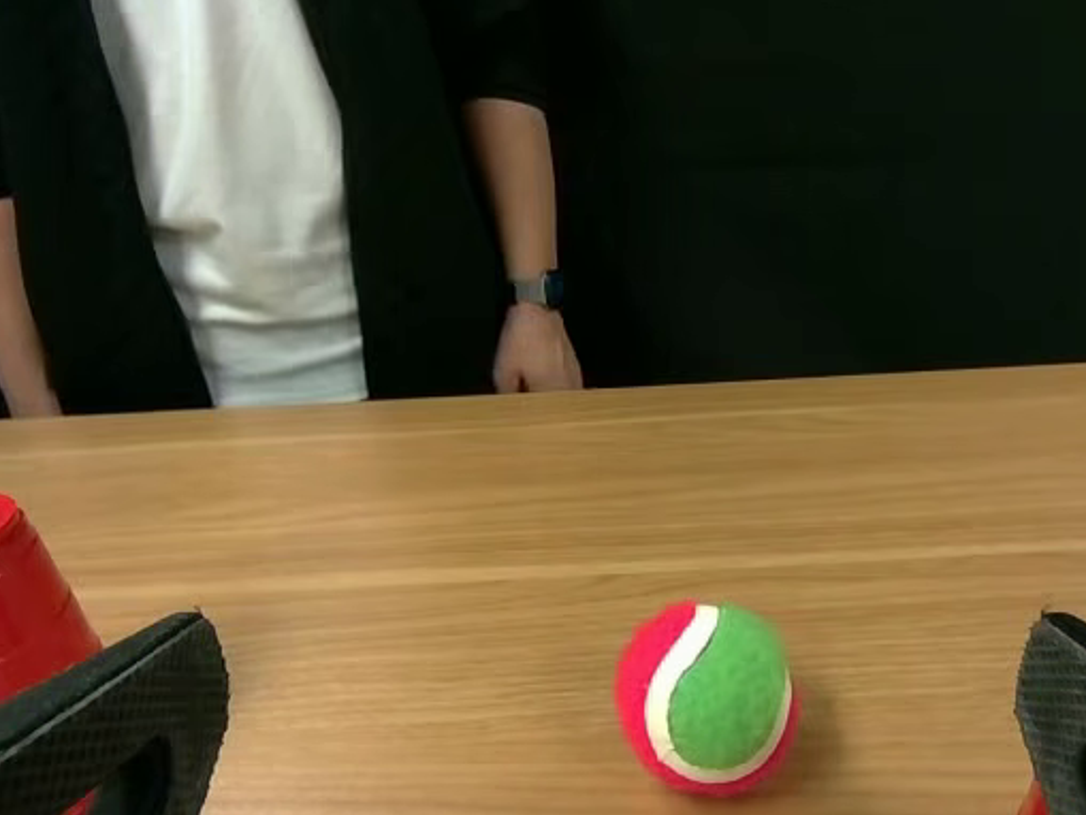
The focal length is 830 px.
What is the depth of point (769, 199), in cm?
79.7
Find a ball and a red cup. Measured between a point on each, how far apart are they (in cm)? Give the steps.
Ball: at (705, 685), depth ≈ 27.5 cm
Red cup: at (18, 621), depth ≈ 29.9 cm
Offset across the image ≈ 24.8 cm
Depth offset = 29.9 - 27.5 = 2.4 cm
Total distance = sqrt(offset across the image^2 + depth offset^2) = sqrt(24.8^2 + 2.4^2) = 24.9 cm
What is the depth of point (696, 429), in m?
0.573
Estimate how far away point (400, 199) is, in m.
0.656
